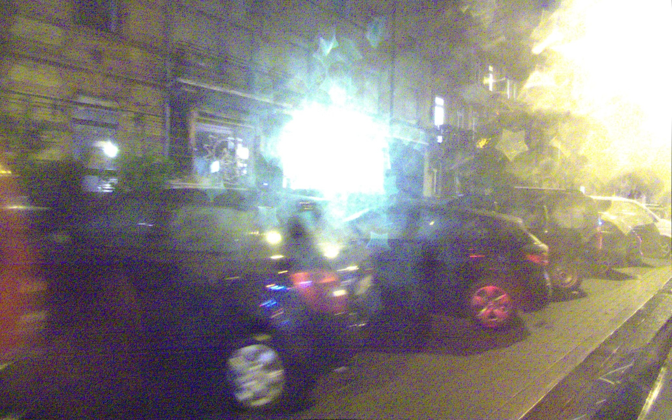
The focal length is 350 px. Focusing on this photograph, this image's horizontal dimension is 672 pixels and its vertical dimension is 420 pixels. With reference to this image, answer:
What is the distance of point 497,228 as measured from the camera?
4374 millimetres

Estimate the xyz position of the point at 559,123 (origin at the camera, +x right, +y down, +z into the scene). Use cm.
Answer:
(1965, -689, 2993)

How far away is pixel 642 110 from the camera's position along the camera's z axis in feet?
122

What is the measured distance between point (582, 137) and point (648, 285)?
33.5 meters

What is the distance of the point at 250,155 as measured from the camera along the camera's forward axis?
41.1 ft

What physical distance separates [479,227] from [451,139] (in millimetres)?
17293

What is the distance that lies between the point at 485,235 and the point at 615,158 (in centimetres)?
5455

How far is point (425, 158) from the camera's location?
741 inches

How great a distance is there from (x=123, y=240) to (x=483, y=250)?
389 cm

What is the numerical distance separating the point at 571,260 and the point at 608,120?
4817cm

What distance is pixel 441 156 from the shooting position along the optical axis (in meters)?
18.8

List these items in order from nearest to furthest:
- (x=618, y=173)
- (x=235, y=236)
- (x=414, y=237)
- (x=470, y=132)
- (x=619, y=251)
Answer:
1. (x=235, y=236)
2. (x=414, y=237)
3. (x=619, y=251)
4. (x=470, y=132)
5. (x=618, y=173)

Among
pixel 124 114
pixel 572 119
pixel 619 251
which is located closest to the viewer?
pixel 619 251

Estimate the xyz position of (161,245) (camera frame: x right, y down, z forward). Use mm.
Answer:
(-1316, 298, 2688)

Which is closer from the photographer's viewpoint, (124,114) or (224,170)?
(124,114)

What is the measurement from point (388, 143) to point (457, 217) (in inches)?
499

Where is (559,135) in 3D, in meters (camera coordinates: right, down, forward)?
(20.98, -6.29, 32.05)

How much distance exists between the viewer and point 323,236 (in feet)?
10.5

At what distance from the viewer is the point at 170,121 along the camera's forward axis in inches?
411

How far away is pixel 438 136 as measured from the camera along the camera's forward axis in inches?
787

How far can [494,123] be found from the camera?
18.3m

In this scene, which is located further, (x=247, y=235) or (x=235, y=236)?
(x=235, y=236)

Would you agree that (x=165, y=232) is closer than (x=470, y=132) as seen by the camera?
Yes
